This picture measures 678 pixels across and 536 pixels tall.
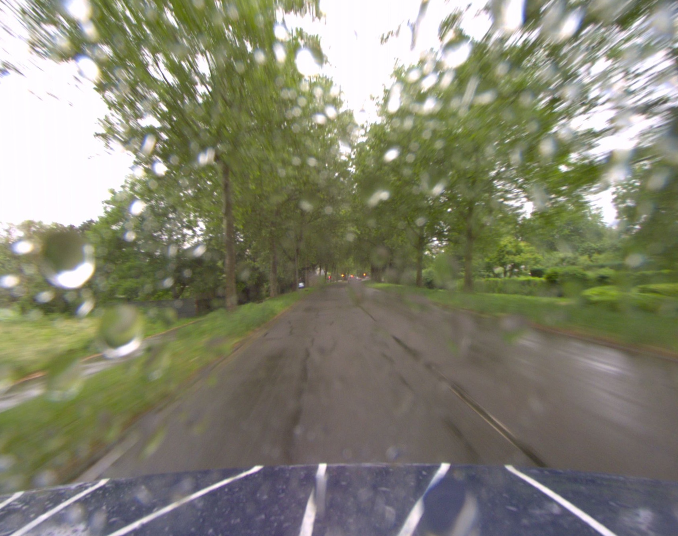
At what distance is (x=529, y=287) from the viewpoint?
3627 centimetres

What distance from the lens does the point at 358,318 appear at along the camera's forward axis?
45.4 ft

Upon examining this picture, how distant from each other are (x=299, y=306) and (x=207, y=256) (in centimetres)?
1370

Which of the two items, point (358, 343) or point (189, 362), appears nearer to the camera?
point (189, 362)

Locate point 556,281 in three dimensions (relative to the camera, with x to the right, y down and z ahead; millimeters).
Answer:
(18892, 1292, 32645)

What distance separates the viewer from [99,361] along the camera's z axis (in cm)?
1521

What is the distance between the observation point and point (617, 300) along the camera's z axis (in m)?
18.9

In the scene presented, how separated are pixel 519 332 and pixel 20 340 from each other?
21.0 metres

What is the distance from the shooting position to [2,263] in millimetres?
56569

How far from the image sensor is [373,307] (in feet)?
59.5

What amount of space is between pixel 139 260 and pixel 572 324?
90.2 feet

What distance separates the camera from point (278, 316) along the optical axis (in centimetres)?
1552

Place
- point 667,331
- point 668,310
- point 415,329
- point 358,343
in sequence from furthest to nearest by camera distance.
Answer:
point 668,310 → point 415,329 → point 358,343 → point 667,331

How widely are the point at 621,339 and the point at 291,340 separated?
288 inches

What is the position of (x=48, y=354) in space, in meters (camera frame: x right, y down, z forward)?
(-11.60, 3.46, 13.85)

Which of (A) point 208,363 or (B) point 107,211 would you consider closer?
(A) point 208,363

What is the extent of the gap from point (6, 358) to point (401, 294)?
22719mm

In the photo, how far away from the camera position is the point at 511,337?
11302mm

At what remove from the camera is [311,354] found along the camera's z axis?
7.82 m

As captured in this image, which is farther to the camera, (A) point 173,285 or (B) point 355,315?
(A) point 173,285

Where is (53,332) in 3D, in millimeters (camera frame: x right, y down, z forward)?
(-15003, 3412, 18283)

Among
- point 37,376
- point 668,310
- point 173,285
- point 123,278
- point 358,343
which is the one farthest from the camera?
point 173,285

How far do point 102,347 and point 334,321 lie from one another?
35.1ft
